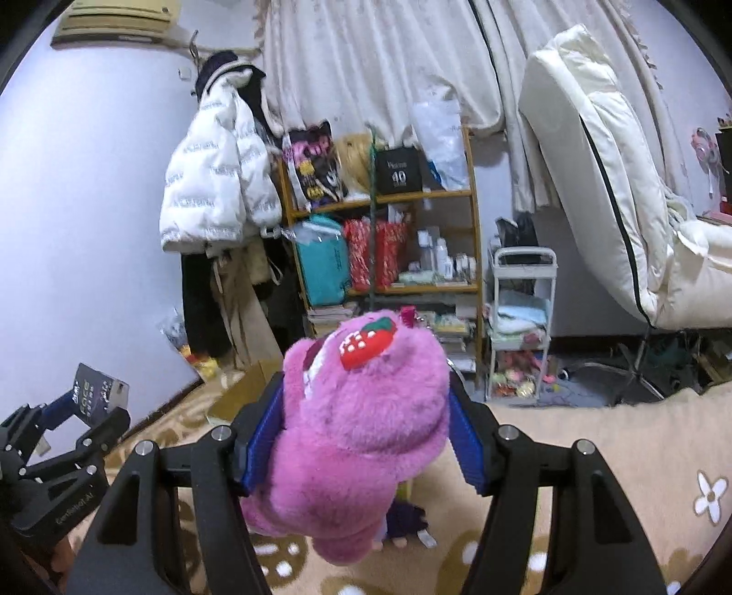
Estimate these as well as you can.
range to the spot at pixel x=260, y=285: 114.9 cm
front-most of the spot at pixel x=310, y=494, the spot at pixel x=160, y=354: the spot at pixel x=310, y=494
spatial distance the spot at pixel x=376, y=378 to the spot at pixel x=310, y=494: 4.4 cm
the spot at pixel x=135, y=232 camera distance: 90.5 cm
the spot at pixel x=495, y=196 z-depth: 101.9 cm
distant one of the spot at pixel x=376, y=378, the spot at pixel x=363, y=227: the spot at pixel x=363, y=227
